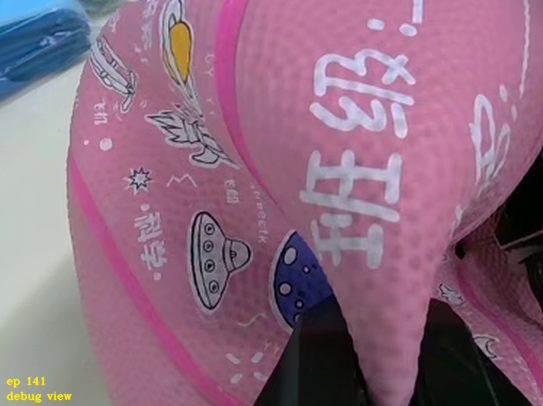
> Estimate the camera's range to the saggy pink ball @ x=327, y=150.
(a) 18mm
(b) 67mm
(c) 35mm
(b)
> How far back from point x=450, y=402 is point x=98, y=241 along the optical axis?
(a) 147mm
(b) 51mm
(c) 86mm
(c)
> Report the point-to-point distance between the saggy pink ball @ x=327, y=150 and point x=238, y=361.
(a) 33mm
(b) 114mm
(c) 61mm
(c)
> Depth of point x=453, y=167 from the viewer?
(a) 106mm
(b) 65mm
(b)
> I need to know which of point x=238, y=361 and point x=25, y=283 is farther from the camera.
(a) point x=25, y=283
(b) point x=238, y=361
(a)
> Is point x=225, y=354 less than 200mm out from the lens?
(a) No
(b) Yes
(b)
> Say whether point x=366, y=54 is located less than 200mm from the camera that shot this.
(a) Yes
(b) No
(a)
